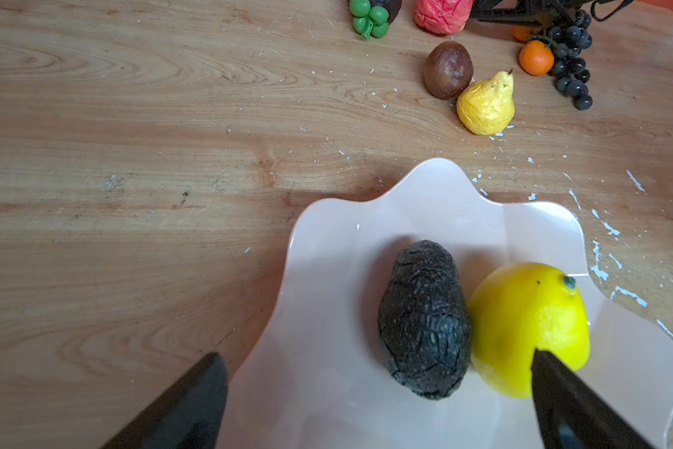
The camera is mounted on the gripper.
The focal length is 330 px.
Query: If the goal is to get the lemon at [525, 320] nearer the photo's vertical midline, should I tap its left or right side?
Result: right
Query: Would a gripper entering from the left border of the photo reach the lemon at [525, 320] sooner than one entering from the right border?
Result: no
